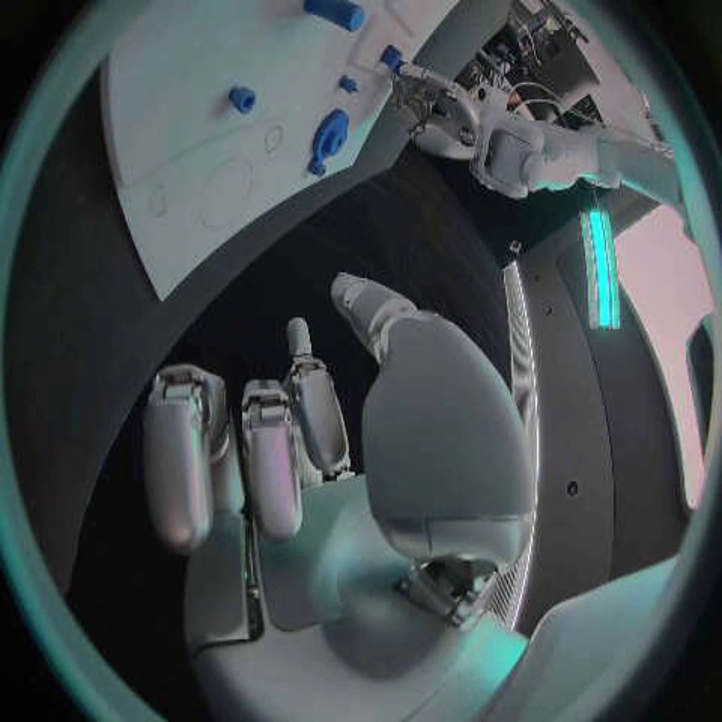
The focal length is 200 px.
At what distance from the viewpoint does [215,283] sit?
22.5 centimetres

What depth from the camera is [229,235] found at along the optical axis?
181 millimetres

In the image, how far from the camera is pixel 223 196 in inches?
5.34

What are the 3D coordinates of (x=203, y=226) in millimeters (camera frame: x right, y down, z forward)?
(-137, -97, 137)

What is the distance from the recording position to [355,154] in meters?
0.31

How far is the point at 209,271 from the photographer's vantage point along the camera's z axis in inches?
7.81

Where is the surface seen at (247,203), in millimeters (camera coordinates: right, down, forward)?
(-116, -134, 174)

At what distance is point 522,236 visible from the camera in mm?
2216

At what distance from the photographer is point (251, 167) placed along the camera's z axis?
142 millimetres

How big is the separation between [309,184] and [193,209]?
19.6cm

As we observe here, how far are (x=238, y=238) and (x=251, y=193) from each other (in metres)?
0.06

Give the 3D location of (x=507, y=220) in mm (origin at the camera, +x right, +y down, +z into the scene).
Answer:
(2215, -1633, 2191)

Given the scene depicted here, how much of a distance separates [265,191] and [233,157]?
0.246ft

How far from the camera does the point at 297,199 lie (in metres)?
0.28

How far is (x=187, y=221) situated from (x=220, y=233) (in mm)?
52

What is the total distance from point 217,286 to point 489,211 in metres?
3.29

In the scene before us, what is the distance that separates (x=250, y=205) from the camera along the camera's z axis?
18.1 centimetres

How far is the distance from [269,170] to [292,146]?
0.03 m
